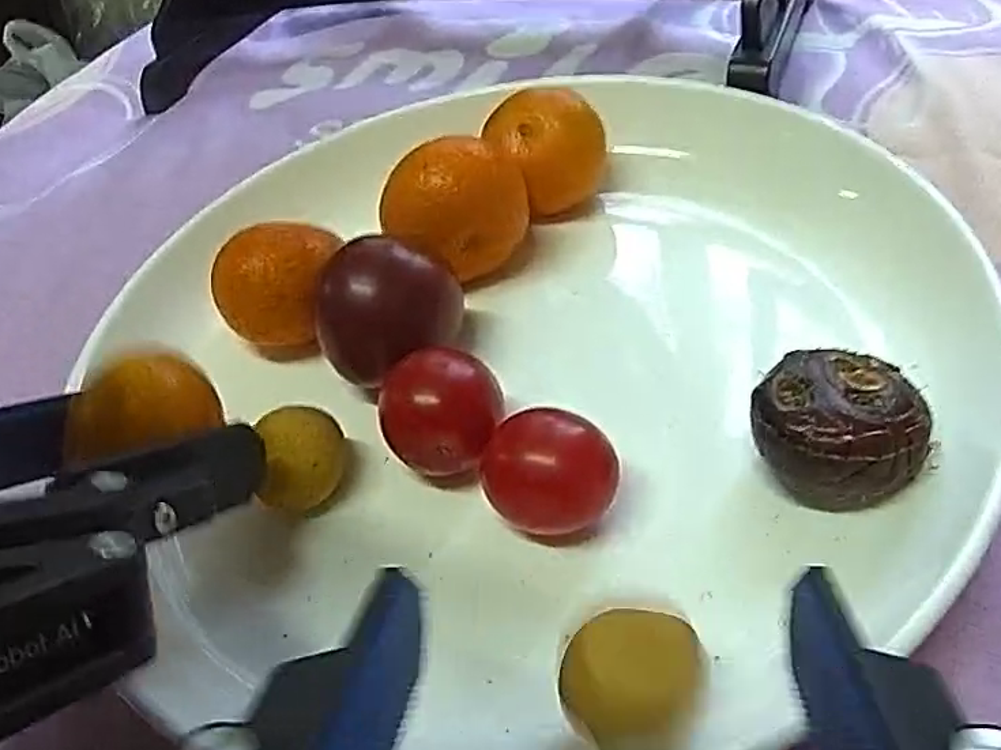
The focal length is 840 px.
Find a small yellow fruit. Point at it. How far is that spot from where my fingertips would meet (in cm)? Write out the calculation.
Where the fingertips would meet: pixel (614, 605), depth ≈ 12.9 cm
Small yellow fruit: pixel (632, 679), depth ≈ 13.6 cm
Forward = object depth - fingertip depth = 13.6 - 12.9 = 0.7 cm
Right of the fingertips ≈ 0.3 cm
Down from the fingertips ≈ 1.5 cm
Total distance = sqrt(forward^2 + right^2 + down^2) = sqrt(0.7^2 + 0.3^2 + 1.5^2) = 1.7 cm
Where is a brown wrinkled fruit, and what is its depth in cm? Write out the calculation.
Location: (842, 426)
Edge pixels: (751, 430), (932, 430)
Apparent size = 932 - 751 = 181 px
Real size ≈ 4.1 cm
Distance = focal length * real size / apparent size = 840 * 4.1 / 181 = 19.0 cm
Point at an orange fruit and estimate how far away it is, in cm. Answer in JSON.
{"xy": [142, 403], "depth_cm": 16.4}
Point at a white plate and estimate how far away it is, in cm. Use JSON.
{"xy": [820, 208], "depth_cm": 24.9}
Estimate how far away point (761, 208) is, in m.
0.260
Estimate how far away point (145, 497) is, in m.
0.130
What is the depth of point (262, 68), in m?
0.421
